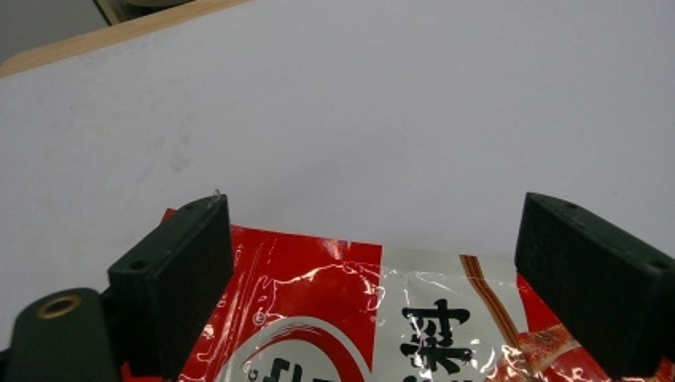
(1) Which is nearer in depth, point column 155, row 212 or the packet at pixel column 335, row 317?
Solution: The packet at pixel column 335, row 317.
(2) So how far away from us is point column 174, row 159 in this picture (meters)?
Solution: 0.218 meters.
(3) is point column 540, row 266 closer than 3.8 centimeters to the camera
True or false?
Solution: False.
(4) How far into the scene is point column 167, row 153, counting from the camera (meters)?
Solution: 0.223 meters.
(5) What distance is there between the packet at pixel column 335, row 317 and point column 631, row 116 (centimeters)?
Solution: 22.2 centimeters.
